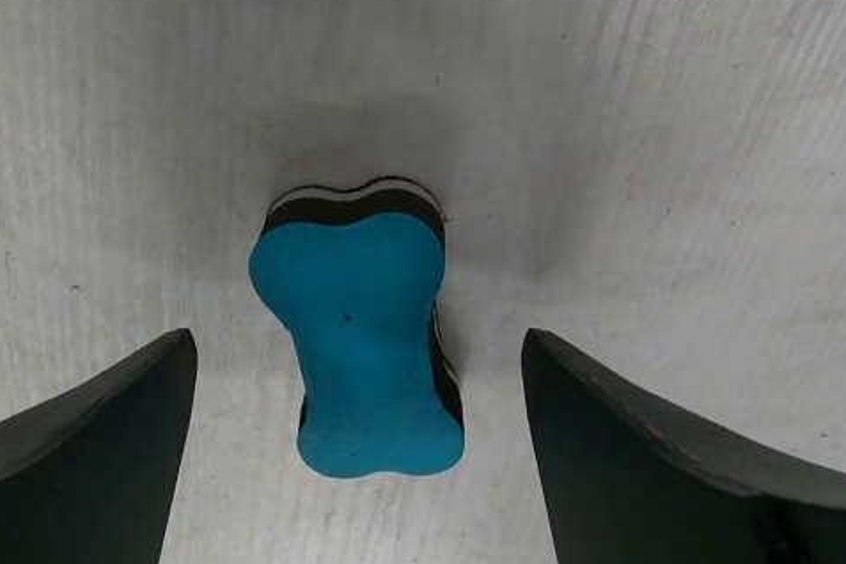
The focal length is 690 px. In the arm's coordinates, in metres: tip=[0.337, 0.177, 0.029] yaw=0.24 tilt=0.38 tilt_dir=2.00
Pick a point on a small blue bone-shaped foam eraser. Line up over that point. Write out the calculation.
Small blue bone-shaped foam eraser: at (346, 265)
Spot straight below the gripper: (355, 348)
Gap right in the image ≈ -0.001 m
Gap up in the image ≈ 0.021 m
Image right, in the arm's axes = (cos(yaw), sin(yaw)) = (cos(0.24), sin(0.24)) = (0.971, 0.238)
Image up, in the arm's axes = (-sin(yaw), cos(yaw)) = (-0.238, 0.971)
Move = gap right × image right + gap up × image up = -0.001 × (0.971, 0.238) + 0.021 × (-0.238, 0.971) = (-0.006, 0.020) m
Goal = tip + move = (0.337, 0.177) + (-0.006, 0.020) = (0.331, 0.197) m
Distance to move = √((-0.006)² + 0.020²) = 0.021 m
Lined up before moving (within 0.02 m)? 0.021 ≥ 0.02, so no
